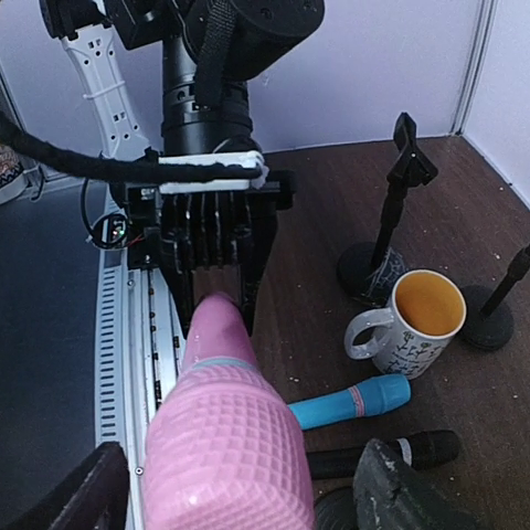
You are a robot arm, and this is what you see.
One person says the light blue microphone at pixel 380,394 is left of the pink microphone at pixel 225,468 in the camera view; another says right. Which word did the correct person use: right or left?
right
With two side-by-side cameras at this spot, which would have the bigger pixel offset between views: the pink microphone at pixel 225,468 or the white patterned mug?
the pink microphone
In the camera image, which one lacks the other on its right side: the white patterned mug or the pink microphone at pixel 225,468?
the white patterned mug
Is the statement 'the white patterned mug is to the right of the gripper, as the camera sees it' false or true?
true
